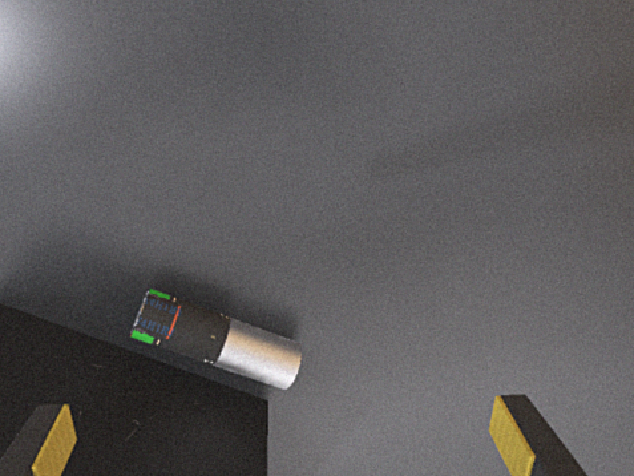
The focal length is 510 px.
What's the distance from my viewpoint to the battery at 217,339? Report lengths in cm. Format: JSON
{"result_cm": 20.5}
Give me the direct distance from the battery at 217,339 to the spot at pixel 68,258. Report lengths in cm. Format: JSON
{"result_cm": 7.0}
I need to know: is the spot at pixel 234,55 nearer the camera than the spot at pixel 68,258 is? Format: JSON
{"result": true}
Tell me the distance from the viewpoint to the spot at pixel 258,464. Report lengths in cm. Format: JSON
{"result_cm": 21.5}
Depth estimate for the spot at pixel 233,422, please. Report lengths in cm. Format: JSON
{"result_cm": 22.6}
